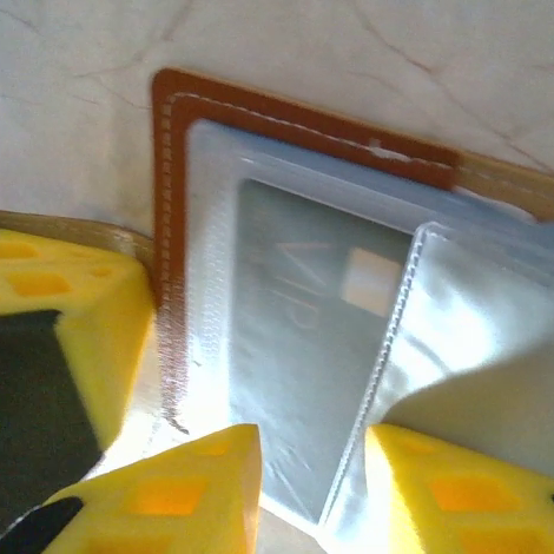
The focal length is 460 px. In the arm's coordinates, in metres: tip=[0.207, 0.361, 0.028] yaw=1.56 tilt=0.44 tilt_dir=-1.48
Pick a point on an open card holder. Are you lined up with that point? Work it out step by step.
Open card holder: pixel (290, 119)
Going straight down, the gripper lands at: (333, 413)
Error right in the picture ≈ -0.011 m
Error up in the picture ≈ 0.061 m
Picture right, in the arm's axes = (cos(yaw), sin(yaw)) = (cos(1.56), sin(1.56)) = (0.011, 1.000)
Picture up, in the arm's axes = (-sin(yaw), cos(yaw)) = (-1.000, 0.011)
Move = error right × picture right + error up × picture up = -0.011 × (0.011, 1.000) + 0.061 × (-1.000, 0.011) = (-0.061, -0.010) m
New position = tip + move = (0.207, 0.361) + (-0.061, -0.010) = (0.146, 0.351) m
Length of the move = √((-0.061)² + (-0.010)²) = 0.062 m
Lined up (within 0.02 m)? 0.062 ≥ 0.02, so no
